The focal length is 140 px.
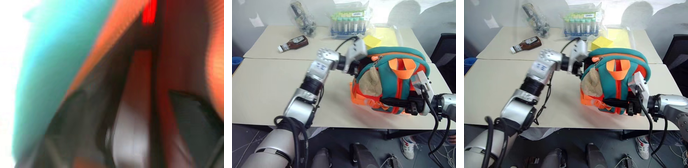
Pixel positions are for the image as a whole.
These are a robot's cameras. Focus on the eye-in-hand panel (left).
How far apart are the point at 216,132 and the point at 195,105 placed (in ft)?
0.049

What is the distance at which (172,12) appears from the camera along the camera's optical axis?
0.415 feet

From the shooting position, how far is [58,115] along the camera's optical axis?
0.079 m

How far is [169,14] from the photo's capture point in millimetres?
134

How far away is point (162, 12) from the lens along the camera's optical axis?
144mm

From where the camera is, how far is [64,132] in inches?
2.97

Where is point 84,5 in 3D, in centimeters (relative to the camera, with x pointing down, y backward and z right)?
(-4.6, -7.9, -1.6)

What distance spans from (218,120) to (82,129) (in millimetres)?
65

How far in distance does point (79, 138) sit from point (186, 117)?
0.060 meters

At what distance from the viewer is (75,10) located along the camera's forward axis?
0.079m

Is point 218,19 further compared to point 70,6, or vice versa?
point 70,6

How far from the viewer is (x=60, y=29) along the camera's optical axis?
0.086m

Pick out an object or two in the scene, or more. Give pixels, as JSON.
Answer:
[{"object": "white box", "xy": [131, 134]}]

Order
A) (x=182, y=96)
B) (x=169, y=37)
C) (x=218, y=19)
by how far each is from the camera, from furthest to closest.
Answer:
(x=169, y=37), (x=182, y=96), (x=218, y=19)

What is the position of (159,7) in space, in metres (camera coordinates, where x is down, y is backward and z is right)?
(-0.083, -0.148, 0.051)

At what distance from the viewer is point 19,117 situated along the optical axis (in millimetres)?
77

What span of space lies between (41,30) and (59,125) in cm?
5.8

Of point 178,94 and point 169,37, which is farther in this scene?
point 169,37
